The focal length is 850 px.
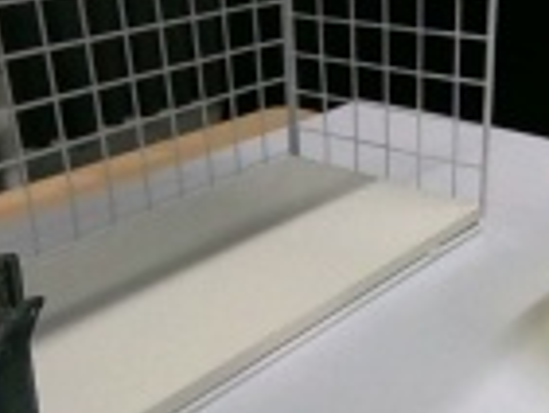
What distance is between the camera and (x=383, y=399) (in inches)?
13.90

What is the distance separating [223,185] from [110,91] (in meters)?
0.119

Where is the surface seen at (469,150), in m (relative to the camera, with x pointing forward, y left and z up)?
(0.633, -0.148, 0.043)

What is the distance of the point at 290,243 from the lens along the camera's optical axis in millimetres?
466

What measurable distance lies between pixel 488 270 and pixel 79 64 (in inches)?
11.98

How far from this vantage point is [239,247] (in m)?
0.466

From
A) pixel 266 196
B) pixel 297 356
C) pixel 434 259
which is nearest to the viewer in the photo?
pixel 297 356

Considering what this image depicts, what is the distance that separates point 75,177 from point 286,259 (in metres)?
0.215

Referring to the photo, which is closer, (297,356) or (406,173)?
(297,356)

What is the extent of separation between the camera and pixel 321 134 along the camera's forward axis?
2.206 ft

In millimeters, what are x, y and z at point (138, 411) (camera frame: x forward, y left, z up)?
(334, 53, -81)

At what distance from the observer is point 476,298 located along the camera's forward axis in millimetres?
429

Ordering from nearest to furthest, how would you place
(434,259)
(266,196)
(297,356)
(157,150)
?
(297,356)
(434,259)
(266,196)
(157,150)

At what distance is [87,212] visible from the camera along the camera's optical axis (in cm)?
54.5

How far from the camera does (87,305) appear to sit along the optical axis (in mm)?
412

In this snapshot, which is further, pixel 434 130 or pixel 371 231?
pixel 434 130

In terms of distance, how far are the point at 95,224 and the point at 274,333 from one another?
0.603 ft

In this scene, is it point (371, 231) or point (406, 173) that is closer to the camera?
point (371, 231)

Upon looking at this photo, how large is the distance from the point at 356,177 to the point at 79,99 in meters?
0.194

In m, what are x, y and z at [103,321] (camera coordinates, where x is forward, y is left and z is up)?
(0.399, 0.078, -0.054)

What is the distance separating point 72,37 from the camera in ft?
1.882

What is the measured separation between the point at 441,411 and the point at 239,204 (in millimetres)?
218

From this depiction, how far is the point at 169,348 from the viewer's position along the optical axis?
375 millimetres
